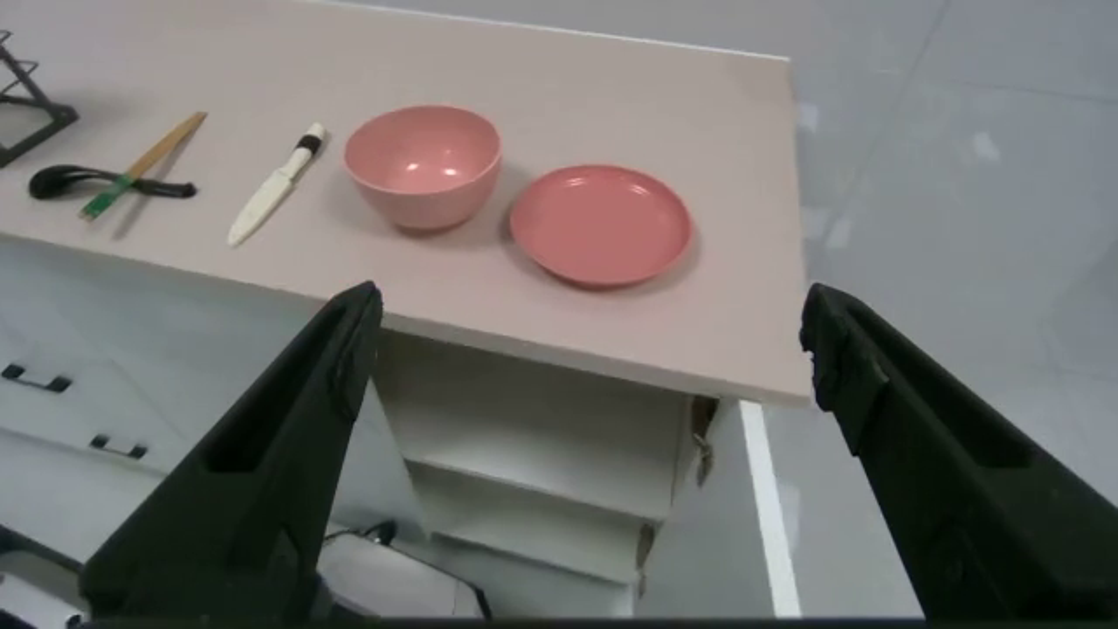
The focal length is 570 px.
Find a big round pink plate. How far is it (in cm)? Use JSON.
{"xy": [600, 219], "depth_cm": 56.4}
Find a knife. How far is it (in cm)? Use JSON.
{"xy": [269, 194], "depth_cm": 57.8}
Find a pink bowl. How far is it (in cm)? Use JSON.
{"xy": [425, 149], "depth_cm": 58.1}
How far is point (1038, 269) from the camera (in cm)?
96.2
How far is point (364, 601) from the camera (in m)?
0.849
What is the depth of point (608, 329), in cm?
47.6
